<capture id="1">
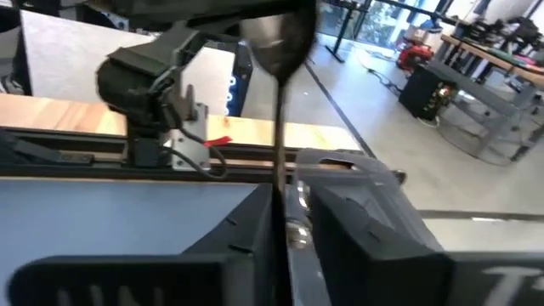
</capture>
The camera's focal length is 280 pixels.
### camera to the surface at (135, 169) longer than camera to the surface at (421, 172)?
no

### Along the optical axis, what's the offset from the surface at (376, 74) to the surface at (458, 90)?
-4 feet

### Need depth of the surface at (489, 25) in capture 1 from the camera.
10 feet

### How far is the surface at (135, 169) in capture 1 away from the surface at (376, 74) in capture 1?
14 feet

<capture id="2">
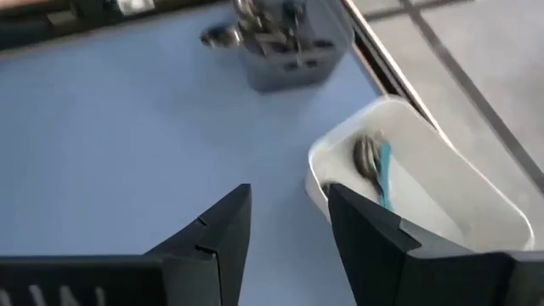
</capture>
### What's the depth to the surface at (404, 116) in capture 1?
10 feet

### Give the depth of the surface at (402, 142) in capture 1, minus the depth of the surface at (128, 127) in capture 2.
7 feet

